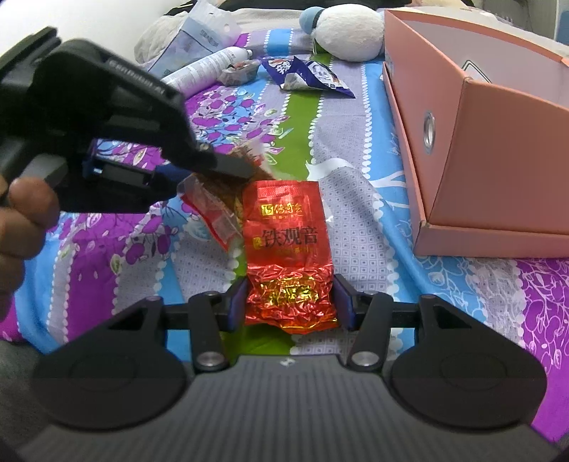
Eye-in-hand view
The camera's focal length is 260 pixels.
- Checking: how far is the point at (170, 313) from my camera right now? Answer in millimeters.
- Approx. 83 millimetres
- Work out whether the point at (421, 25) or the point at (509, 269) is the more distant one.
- The point at (421, 25)
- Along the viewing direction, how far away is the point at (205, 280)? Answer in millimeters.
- Approx. 170 millimetres
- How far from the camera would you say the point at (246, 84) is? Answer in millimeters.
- Approx. 396 millimetres
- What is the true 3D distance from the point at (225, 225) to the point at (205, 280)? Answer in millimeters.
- Approx. 41 millimetres
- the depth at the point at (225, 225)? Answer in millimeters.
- Approx. 164 millimetres
